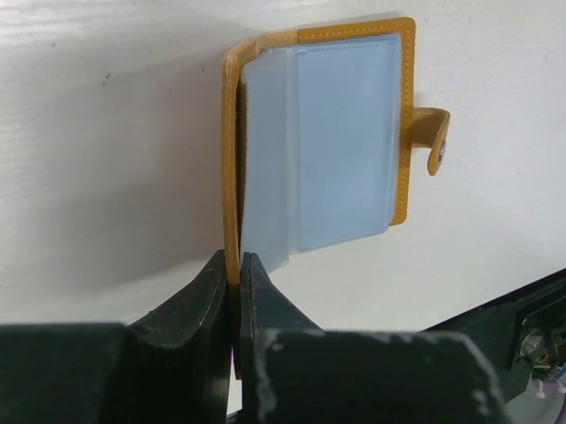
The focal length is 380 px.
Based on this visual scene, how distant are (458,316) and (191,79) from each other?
27.3 cm

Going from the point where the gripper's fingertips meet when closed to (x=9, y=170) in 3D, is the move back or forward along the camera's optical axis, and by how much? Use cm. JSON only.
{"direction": "back", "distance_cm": 2.0}

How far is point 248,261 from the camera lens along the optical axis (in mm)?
127

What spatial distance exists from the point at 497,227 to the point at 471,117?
9.8 cm

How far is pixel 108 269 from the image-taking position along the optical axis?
159 millimetres

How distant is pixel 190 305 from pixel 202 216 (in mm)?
87

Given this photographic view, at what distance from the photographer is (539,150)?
0.28m

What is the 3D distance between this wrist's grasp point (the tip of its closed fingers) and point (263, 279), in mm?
40

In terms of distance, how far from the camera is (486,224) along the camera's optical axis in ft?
0.93

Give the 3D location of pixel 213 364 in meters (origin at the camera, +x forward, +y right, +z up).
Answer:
(0.076, -0.014, -0.031)

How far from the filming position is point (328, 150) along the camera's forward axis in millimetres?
182

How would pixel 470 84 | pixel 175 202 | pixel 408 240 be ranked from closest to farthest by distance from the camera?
pixel 175 202 → pixel 470 84 → pixel 408 240

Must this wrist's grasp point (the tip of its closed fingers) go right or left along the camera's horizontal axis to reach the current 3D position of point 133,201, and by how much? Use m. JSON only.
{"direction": "left", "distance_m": 0.045}

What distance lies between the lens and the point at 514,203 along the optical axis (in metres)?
0.29

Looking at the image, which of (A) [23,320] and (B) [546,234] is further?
(B) [546,234]

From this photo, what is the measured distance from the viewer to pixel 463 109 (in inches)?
9.02

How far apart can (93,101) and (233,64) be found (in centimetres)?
5.3

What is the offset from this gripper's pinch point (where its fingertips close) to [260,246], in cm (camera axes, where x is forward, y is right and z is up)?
(2.1, 0.6, 0.3)

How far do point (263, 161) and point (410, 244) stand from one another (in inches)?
5.31

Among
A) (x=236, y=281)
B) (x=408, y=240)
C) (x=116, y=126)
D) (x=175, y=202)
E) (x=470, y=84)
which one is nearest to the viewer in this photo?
(x=236, y=281)

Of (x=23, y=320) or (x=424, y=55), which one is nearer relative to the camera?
(x=23, y=320)

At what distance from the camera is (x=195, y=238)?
17.4 centimetres

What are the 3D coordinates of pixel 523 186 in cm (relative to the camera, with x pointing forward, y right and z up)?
(28.7, 17.2, 1.8)

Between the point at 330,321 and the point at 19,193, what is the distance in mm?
181

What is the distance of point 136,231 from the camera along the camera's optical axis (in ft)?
0.52

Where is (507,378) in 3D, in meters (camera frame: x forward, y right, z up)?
(0.390, 0.219, -0.164)
